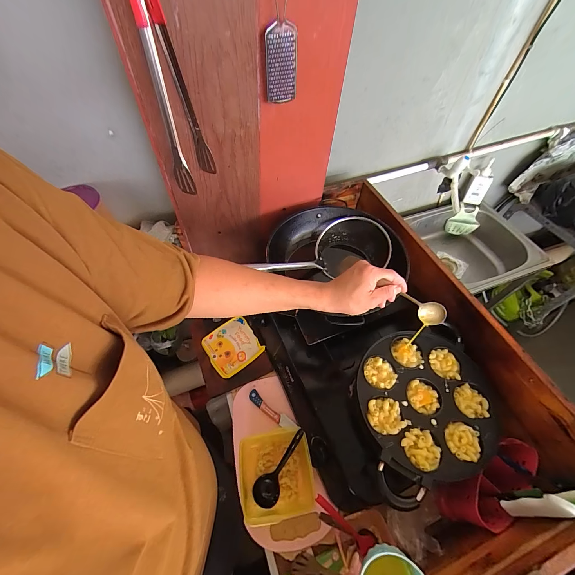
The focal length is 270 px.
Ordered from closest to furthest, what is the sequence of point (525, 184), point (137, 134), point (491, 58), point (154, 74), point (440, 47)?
point (154, 74)
point (137, 134)
point (440, 47)
point (491, 58)
point (525, 184)

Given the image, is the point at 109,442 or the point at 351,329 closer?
the point at 109,442

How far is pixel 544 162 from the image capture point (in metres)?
1.169

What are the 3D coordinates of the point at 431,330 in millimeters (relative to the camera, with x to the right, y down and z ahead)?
(324, 96, 611)

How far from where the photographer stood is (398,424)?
51.5 centimetres

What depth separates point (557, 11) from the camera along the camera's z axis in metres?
0.684

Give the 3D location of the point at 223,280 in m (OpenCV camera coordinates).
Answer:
(-0.099, -0.011, 0.418)

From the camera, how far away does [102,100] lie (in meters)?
0.539

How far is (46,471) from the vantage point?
0.177 meters

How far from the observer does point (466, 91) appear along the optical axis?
80.4 centimetres

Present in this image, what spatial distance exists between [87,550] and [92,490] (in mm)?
39

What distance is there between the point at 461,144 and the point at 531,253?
52.3cm

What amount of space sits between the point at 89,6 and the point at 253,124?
0.282 m

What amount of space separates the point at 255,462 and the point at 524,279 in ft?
3.880

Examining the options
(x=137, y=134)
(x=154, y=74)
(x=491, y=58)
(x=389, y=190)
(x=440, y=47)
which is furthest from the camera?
(x=389, y=190)

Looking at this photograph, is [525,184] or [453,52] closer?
[453,52]

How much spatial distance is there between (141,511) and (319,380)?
2.056ft

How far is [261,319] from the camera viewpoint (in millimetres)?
752

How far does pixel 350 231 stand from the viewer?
2.433ft

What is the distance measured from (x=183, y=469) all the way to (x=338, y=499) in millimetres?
399

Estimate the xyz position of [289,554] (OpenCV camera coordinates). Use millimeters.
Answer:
(4, 528, 537)

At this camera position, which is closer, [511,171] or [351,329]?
[351,329]

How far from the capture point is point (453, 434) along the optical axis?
1.683 feet
